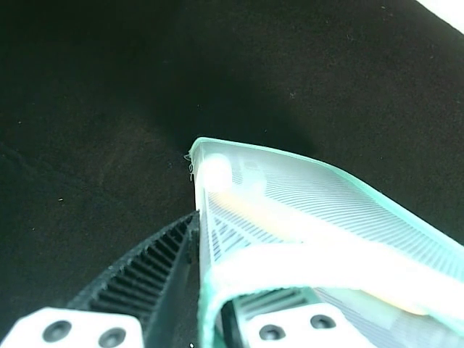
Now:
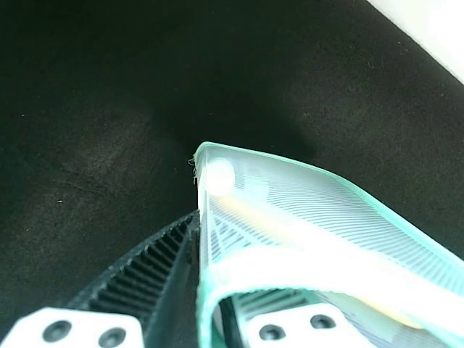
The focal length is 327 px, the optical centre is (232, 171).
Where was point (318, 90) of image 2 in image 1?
[299, 69]
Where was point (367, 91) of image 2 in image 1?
[349, 64]
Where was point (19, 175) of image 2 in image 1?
[23, 179]
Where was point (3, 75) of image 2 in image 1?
[2, 87]
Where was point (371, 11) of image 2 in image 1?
out of view
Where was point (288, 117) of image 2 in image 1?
[272, 99]
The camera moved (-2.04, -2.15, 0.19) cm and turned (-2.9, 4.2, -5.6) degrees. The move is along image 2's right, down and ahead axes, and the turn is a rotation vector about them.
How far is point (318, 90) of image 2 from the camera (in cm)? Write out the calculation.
In image 1: (299, 69)
Lens distortion: small
With the camera's turn undone = (299, 69) rotated by (2.9, -4.2, 5.6) degrees = (286, 58)
Disparity in x = 286 - 318 = -32 px
Pixels from centre = 286 - 232 = 54 px
Depth = (focal length · move right - pixels from centre · move ahead) / disparity = (327 · (-2.04) - 54 · 0.19) / (-32) = (-667.08 - 10.26) / (-32) = -677.34 / (-32) = 21.2 cm
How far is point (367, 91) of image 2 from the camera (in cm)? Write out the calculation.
In image 1: (349, 64)
Lens distortion: small
With the camera's turn undone = (349, 64) rotated by (2.9, -4.2, 5.6) degrees = (335, 59)
Disparity in x = 335 - 367 = -32 px
Pixels from centre = 335 - 232 = 103 px
Depth = (focal length · move right - pixels from centre · move ahead) / disparity = (327 · (-2.04) - 103 · 0.19) / (-32) = (-667.08 - 19.57) / (-32) = -686.65 / (-32) = 21.5 cm
